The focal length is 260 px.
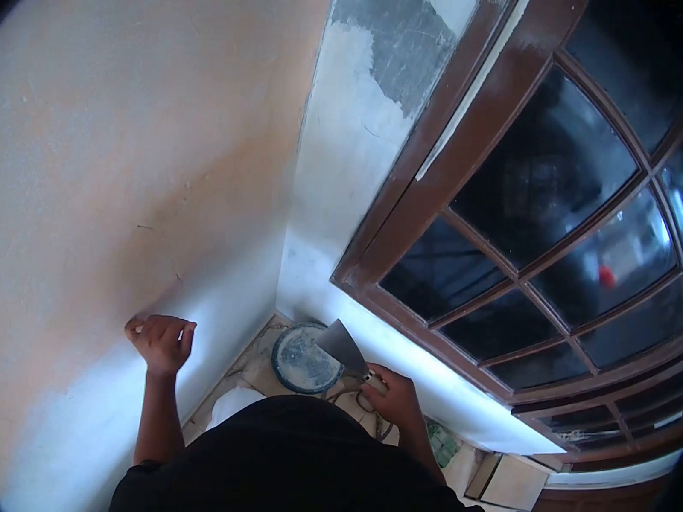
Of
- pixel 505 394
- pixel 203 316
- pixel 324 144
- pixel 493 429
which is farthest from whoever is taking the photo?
pixel 493 429

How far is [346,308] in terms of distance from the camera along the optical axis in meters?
0.913

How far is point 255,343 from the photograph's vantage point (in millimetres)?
1321

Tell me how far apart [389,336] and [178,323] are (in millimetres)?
695

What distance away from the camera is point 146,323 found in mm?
317

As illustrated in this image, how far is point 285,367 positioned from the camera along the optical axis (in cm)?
99.1

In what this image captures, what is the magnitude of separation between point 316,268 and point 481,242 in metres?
0.515

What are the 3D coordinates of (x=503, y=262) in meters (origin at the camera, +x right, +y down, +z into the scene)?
(0.320, 0.010, 0.446)

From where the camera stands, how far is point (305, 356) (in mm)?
1030

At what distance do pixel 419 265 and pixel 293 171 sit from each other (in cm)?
43.9

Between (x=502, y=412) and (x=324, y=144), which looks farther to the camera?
(x=502, y=412)

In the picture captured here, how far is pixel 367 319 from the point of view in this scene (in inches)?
34.61

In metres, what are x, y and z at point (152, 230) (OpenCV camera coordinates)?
(-0.237, -0.034, 0.268)

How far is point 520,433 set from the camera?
0.779 m

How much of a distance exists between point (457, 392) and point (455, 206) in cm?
75.5

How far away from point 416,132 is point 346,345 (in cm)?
39.7

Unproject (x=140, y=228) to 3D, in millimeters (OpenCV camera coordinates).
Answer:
(-238, -36, 247)

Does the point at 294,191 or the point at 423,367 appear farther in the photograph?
the point at 423,367

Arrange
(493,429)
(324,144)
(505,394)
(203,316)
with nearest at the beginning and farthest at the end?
1. (324,144)
2. (203,316)
3. (505,394)
4. (493,429)

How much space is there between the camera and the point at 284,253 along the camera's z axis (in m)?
0.869

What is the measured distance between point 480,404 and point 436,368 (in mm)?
293

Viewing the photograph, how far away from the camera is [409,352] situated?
0.862 metres
